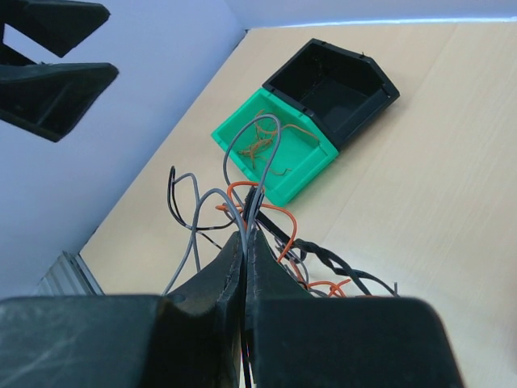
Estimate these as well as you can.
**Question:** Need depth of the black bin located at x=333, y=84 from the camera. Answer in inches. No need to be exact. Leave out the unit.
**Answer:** 22

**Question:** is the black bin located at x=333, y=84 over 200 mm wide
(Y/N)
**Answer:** N.

